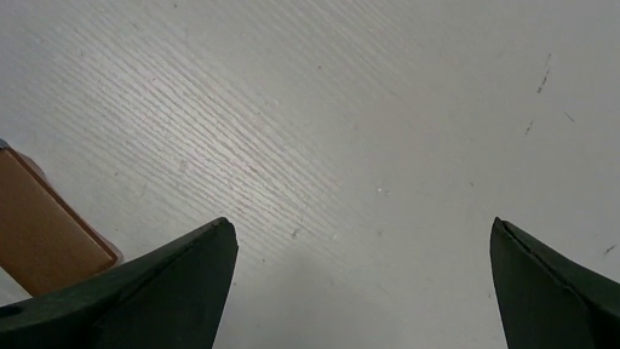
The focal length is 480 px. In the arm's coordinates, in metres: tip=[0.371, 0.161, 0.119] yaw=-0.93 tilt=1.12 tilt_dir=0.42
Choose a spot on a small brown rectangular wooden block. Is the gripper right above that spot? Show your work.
Small brown rectangular wooden block: at (46, 246)
Going straight down, the gripper lands at: (286, 243)
Error right in the picture ≈ -0.097 m
Error up in the picture ≈ -0.005 m
Picture right, in the arm's axes = (cos(yaw), sin(yaw)) = (cos(-0.93), sin(-0.93)) = (0.598, -0.802)
Picture up, in the arm's axes = (-sin(yaw), cos(yaw)) = (0.802, 0.598)
Move = error right * picture right + error up * picture up = -0.097 * (0.598, -0.802) + (-0.005) * (0.802, 0.598) = (-0.062, 0.075) m
Target = tip + move = (0.371, 0.161) + (-0.062, 0.075) = (0.309, 0.236) m
Distance to move = sqrt((-0.062)^2 + 0.075^2) = 0.097 m
Lined up (within 0.02 m)? 0.097 >= 0.02, so no
